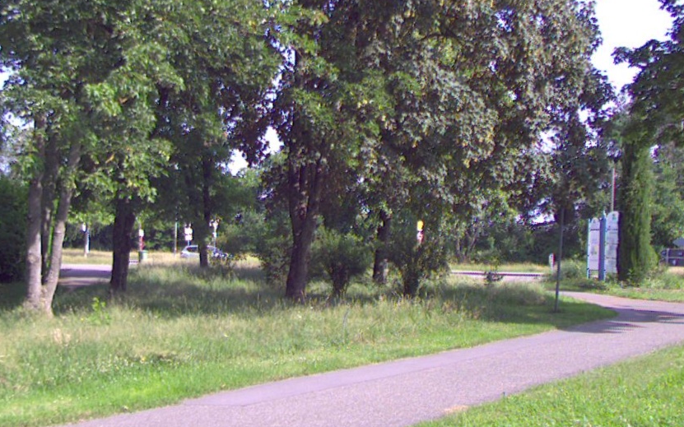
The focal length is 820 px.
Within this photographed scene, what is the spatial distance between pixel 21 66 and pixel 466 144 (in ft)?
24.3

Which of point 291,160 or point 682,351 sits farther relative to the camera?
point 291,160

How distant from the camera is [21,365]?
8277 mm

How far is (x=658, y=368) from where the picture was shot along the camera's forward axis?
1074cm

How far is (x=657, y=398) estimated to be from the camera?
8.72 m

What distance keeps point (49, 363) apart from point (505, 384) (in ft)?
16.6

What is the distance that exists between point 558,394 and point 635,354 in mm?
3911

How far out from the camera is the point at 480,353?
12383 mm

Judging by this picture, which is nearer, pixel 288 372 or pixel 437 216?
pixel 288 372

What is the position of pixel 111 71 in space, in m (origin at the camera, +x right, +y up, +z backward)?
(-2.73, 1.62, -9.46)

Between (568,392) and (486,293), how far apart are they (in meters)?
12.9

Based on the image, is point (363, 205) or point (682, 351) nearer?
point (682, 351)

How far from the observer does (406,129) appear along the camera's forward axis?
45.7 ft

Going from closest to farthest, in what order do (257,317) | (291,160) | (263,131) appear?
(257,317) → (291,160) → (263,131)

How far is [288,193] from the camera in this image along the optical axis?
19.4m

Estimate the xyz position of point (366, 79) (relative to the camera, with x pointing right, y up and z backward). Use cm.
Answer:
(33, 198, -1287)

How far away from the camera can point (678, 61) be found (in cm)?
1833

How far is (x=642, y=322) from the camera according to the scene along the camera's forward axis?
59.6 feet

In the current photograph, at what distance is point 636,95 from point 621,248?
413 inches

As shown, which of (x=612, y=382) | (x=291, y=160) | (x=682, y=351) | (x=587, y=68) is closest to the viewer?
(x=612, y=382)

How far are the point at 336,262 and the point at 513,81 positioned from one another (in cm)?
793

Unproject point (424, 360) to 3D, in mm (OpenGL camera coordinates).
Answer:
(1074, -1924, -11288)

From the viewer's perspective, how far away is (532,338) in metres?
14.4
